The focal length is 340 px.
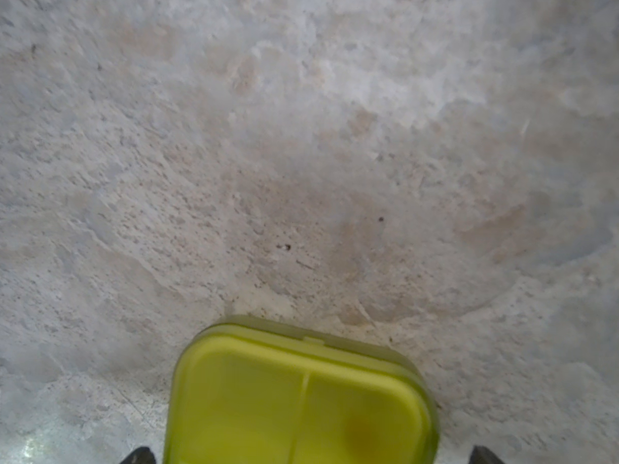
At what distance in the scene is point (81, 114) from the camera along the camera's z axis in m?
0.11

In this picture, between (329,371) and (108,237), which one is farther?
(108,237)

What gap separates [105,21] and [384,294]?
11.0 centimetres

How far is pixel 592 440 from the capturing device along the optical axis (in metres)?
0.10

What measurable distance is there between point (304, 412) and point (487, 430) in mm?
60

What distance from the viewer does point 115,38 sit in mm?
105

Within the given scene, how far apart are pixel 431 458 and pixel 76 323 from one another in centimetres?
11.8

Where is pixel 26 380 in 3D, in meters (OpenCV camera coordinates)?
(-0.103, 0.050, 0.118)

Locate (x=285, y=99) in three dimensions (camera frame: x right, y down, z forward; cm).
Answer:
(-0.7, -3.4, 10.0)

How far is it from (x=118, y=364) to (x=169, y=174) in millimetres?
63

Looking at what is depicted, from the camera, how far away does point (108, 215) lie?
109 millimetres

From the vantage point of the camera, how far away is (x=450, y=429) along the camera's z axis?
3.98 inches

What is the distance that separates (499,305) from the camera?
0.10 m

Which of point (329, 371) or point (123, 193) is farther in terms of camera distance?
point (123, 193)

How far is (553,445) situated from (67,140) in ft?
0.56

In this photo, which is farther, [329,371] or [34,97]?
[34,97]

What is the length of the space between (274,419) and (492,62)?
0.10 meters

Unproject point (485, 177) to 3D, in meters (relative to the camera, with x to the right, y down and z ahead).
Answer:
(0.047, -0.013, 0.095)

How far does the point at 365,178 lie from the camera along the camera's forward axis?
9.9cm

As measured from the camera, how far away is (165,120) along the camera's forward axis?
0.10 metres

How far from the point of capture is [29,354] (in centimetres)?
11.7
